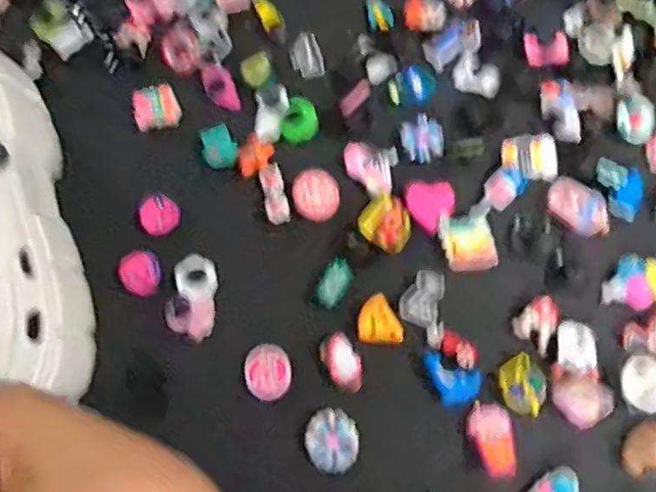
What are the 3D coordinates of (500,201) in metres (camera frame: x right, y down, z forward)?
(0.099, -0.025, 0.348)

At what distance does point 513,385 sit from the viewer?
31.7 centimetres

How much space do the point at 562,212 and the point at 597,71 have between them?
0.311 feet

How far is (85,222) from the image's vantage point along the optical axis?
353 mm

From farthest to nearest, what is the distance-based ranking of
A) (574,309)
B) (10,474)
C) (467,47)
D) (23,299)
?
(467,47) → (574,309) → (23,299) → (10,474)

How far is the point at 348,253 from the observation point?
0.343m

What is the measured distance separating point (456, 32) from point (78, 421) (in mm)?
307

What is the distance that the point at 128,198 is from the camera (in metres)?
0.356

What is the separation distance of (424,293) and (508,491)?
110mm

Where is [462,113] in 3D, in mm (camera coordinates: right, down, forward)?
(82, -81, 368)

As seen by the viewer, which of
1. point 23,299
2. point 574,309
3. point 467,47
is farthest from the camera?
point 467,47

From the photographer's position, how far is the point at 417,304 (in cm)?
33.1

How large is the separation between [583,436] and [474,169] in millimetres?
155

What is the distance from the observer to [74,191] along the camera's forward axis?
361 mm

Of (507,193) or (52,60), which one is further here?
(52,60)

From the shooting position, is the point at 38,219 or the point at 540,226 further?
the point at 540,226

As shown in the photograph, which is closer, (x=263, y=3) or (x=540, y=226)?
(x=540, y=226)

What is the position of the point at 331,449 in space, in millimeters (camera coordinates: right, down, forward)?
(2, 106, 311)

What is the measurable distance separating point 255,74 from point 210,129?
0.047 metres

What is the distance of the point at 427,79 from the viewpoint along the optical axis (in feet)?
1.223

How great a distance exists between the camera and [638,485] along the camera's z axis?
30.3 cm

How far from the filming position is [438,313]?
0.330 meters

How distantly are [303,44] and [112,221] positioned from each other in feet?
0.540
